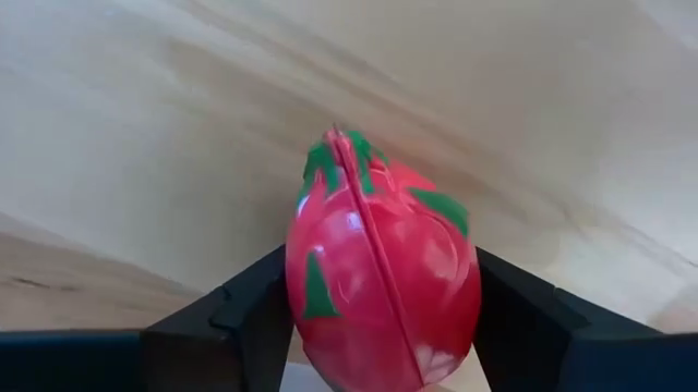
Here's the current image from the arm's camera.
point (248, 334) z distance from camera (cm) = 6
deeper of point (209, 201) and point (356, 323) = point (209, 201)
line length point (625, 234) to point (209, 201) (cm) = 14
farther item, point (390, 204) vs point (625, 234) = point (625, 234)
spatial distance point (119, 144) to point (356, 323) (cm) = 9
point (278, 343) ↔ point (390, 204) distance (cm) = 4
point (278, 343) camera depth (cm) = 8
